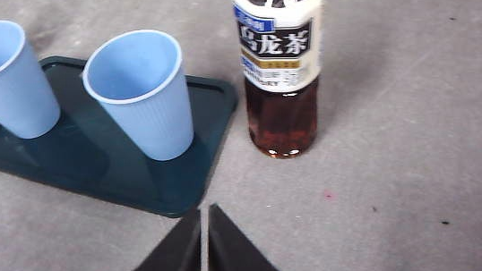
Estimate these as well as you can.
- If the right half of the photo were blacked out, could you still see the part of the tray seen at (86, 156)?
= yes
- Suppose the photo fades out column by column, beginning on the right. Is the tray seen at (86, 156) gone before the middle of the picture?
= no
